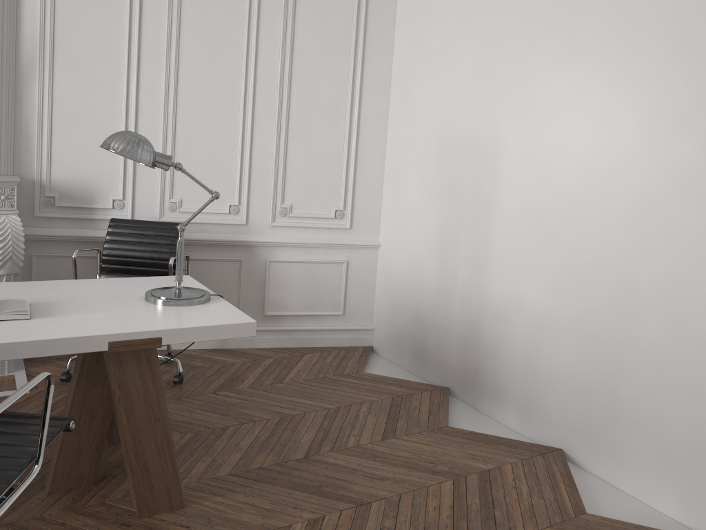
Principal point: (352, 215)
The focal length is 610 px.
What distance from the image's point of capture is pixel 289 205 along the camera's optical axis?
14.3 feet

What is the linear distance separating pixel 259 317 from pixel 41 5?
247 centimetres

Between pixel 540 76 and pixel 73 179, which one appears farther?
pixel 73 179

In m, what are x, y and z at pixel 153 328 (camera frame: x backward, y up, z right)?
(-2.16, -0.40, -0.71)

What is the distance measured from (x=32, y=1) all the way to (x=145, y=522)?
10.3 ft

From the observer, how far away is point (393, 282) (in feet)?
14.5

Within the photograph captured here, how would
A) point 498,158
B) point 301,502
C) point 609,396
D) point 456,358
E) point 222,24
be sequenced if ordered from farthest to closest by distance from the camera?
point 222,24 > point 456,358 > point 498,158 > point 609,396 > point 301,502

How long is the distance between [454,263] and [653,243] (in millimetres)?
1345

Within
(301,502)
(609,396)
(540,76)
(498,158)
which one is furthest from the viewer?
(498,158)

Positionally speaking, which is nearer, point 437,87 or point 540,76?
point 540,76

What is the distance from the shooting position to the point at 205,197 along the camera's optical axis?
419 cm

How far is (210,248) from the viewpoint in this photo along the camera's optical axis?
13.9 feet

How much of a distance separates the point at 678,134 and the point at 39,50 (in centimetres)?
362

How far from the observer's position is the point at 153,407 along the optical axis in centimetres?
226

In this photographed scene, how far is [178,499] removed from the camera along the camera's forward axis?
7.73 ft

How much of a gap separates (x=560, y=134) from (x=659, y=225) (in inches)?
27.9

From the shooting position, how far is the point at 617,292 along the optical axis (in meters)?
2.86

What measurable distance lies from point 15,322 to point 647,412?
8.58 ft

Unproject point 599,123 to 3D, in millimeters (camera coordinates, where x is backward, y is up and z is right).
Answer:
(-2957, 447, 1196)

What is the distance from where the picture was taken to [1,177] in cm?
364

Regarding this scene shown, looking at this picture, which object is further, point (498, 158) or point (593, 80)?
point (498, 158)

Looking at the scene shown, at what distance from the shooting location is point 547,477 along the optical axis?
9.25 feet

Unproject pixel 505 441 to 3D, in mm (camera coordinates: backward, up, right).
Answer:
(-3162, -1171, 789)
